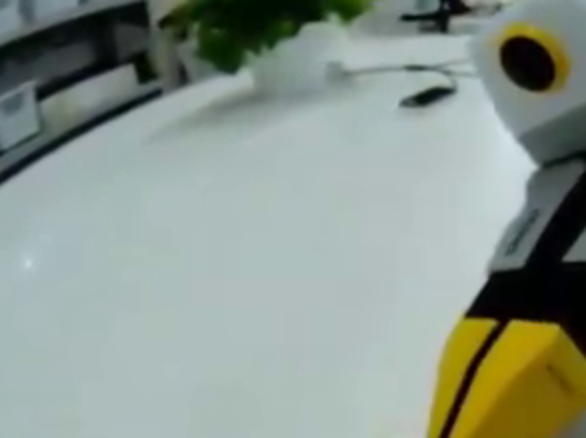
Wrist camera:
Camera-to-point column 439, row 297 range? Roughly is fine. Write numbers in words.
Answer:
Eight inches.
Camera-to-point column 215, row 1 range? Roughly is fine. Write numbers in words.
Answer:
Twenty-five inches.
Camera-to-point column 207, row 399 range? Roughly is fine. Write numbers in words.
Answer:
Seven inches.
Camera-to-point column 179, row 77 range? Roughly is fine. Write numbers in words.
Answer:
Ninety inches.
